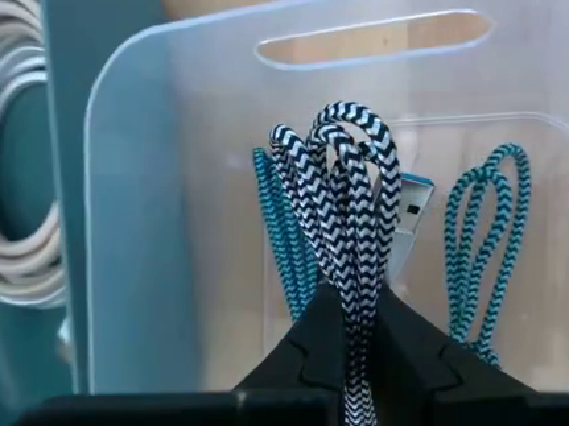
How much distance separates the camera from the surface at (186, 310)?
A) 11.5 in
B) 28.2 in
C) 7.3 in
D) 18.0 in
C)
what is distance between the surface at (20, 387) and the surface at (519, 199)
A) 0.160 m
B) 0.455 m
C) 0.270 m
C)
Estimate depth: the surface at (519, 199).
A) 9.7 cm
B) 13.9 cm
B)
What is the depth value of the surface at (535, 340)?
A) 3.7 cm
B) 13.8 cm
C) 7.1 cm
B)
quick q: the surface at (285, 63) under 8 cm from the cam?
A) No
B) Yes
A)
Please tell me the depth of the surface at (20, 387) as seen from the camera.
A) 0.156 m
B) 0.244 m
B)
